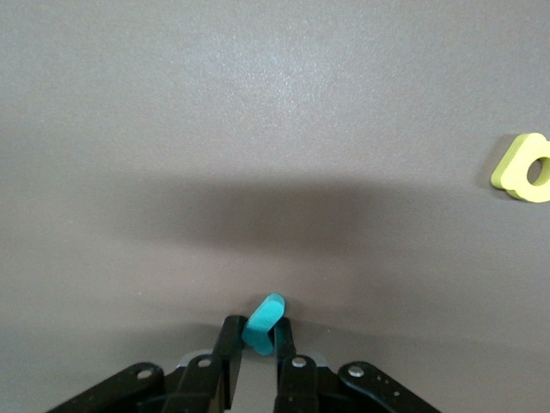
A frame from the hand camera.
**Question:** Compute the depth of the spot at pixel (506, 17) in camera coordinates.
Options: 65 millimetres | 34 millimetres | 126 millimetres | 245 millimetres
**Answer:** 126 millimetres

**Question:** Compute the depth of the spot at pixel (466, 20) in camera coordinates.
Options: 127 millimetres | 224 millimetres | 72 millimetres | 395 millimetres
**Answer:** 127 millimetres

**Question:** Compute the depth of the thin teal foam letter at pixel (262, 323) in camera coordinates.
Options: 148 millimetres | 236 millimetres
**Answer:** 148 millimetres

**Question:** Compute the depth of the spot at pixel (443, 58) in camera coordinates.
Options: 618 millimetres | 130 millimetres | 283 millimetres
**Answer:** 130 millimetres

